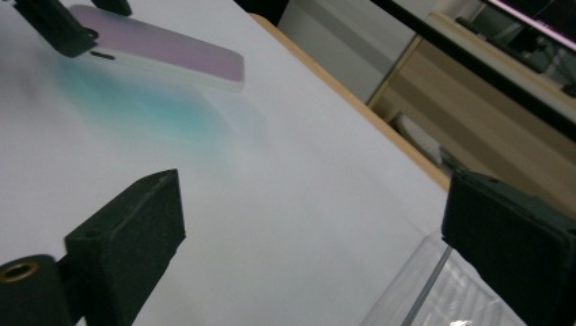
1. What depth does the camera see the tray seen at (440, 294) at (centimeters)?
Its depth is about 26 cm.
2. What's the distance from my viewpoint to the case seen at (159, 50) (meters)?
Roughly 0.24 m.
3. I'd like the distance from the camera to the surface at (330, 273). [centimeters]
The depth is 23 cm.
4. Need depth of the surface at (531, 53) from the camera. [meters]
The surface at (531, 53) sits about 1.57 m away.
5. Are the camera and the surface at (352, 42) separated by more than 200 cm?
no
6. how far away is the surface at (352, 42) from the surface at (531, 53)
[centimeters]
Looks like 98 cm.
